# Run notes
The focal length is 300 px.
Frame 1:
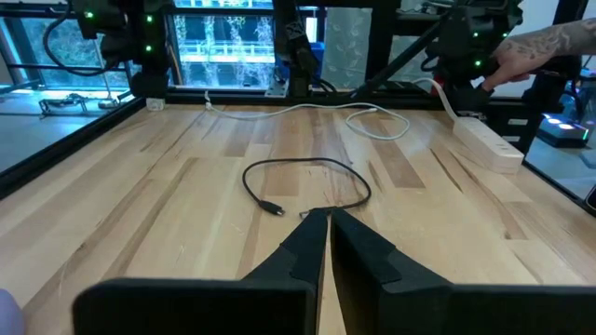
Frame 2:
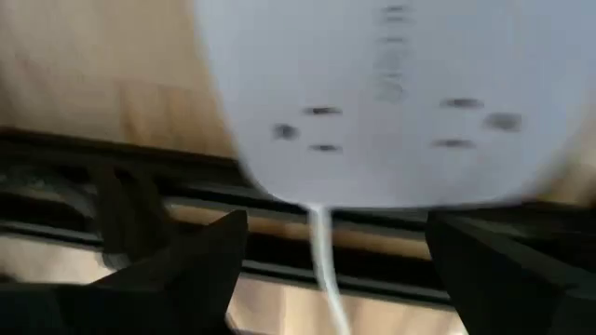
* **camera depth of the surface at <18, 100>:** 14.9 cm
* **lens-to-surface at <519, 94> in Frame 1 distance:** 76.2 cm
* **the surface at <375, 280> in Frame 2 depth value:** 16.7 cm
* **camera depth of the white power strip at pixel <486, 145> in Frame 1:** 49.9 cm
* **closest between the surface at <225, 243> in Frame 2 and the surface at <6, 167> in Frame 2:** the surface at <225, 243> in Frame 2
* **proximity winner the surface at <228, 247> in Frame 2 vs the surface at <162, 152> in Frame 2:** the surface at <228, 247> in Frame 2
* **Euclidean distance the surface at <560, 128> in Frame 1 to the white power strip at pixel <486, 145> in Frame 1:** 293.5 cm
